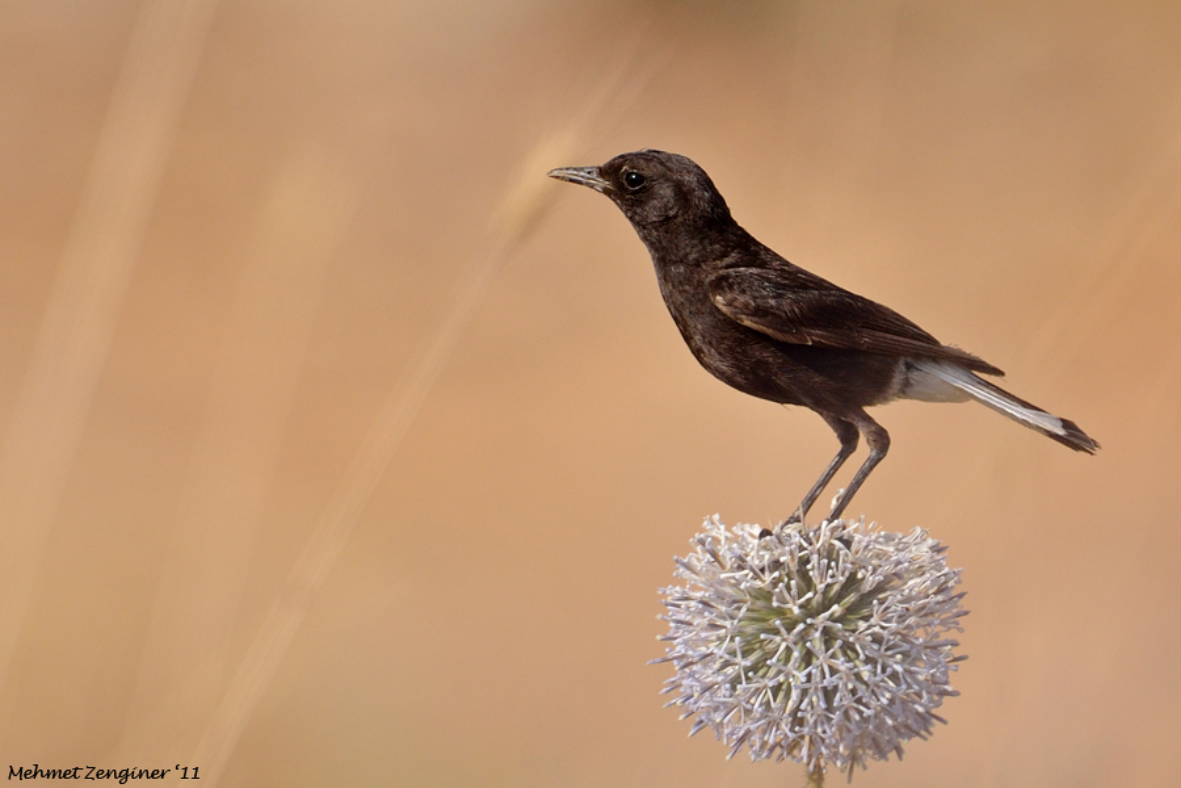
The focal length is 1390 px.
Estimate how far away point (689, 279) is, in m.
0.318
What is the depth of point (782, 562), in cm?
31.5
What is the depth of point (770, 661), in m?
0.307
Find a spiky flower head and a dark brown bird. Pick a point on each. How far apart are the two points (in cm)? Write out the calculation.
Spiky flower head: pixel (812, 638), depth: about 30.6 cm
Dark brown bird: pixel (789, 319), depth: about 30.9 cm
Offset in the image plane: about 7.0 cm
Depth offset = 30.9 - 30.6 = 0.3 cm
Straight-line distance = sqrt(offset in the image plane^2 + depth offset^2) = sqrt(7.0^2 + 0.3^2) = 7.0 cm
